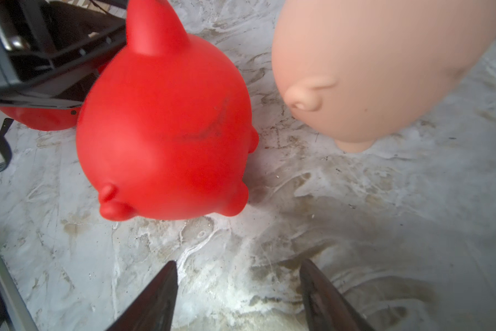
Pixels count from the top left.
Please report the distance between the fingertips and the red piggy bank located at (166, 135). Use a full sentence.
From the fingertips, the distance to the red piggy bank located at (166, 135) comes to 7.3 centimeters.

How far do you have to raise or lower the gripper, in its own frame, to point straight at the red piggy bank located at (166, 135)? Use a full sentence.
The up/down move of the end effector in its own frame that lines it up with the red piggy bank located at (166, 135) is 6.0 centimeters up.

